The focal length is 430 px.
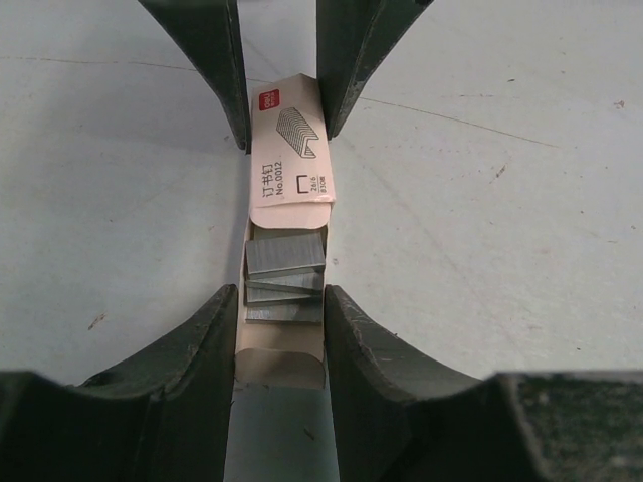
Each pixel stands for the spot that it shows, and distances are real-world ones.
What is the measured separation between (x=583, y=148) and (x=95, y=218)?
19.8cm

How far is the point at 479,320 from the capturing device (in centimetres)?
15.4

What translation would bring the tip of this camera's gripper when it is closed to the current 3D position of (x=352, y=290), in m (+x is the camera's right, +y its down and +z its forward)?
(0.025, 0.000, 0.008)

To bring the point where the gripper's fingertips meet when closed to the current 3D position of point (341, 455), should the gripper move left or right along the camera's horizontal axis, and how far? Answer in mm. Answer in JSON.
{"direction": "right", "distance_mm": 19}

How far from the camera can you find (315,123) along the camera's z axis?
0.522 feet

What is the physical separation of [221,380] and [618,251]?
150 mm

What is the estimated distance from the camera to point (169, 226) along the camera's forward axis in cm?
16.4

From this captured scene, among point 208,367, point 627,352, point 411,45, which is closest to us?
point 208,367

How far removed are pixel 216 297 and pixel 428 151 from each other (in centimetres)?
10.6

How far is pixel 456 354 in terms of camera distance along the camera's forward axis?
5.86 inches

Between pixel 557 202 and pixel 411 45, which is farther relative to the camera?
pixel 411 45

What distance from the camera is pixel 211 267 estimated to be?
158mm

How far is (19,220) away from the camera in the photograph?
163 millimetres

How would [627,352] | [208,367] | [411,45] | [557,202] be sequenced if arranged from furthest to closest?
[411,45] > [557,202] > [627,352] > [208,367]

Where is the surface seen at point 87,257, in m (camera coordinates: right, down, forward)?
(-0.090, 0.006, 0.158)

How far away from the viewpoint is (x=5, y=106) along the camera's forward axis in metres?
0.185

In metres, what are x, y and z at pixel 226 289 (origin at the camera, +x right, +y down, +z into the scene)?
(-0.030, 0.015, 0.135)

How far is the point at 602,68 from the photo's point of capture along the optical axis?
0.655 ft

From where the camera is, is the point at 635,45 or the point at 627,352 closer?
the point at 627,352

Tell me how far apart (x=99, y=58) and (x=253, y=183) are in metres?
0.115

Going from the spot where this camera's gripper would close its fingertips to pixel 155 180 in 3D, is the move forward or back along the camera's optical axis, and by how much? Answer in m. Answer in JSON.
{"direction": "forward", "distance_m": 0.023}

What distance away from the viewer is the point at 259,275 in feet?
0.475

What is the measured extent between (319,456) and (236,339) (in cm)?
4.5

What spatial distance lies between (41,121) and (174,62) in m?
0.065

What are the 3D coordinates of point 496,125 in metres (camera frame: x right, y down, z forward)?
(0.073, -0.048, 0.186)

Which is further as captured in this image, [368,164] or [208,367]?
[368,164]

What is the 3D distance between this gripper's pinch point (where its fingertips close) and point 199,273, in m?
0.033
